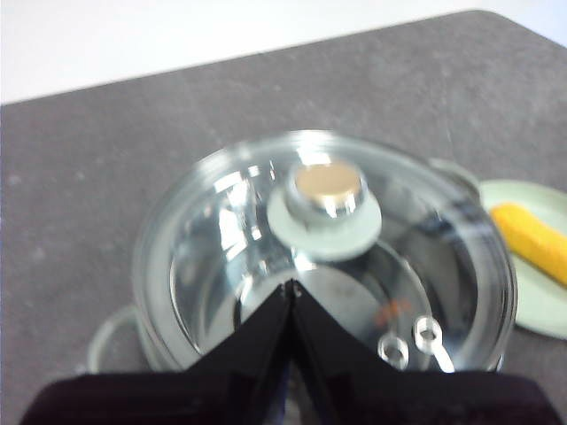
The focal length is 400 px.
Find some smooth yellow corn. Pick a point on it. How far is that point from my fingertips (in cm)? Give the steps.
Where the fingertips would meet: at (289, 294), depth ≈ 13.3 cm
Smooth yellow corn: at (530, 238), depth ≈ 40.5 cm
Ahead = object depth - fingertip depth = 40.5 - 13.3 = 27.2 cm
Right of the fingertips ≈ 24.0 cm
Down from the fingertips ≈ -0.1 cm
Distance = √(ahead² + right² + down²) = √(27.2² + 24.0² + (-0.1)²) = 36.3 cm
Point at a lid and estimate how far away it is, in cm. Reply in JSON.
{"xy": [392, 247], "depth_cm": 35.9}
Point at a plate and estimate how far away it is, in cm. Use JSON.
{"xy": [542, 297], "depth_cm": 39.1}
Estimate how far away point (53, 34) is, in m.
0.582
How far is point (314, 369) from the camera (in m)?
0.082
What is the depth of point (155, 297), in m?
0.239
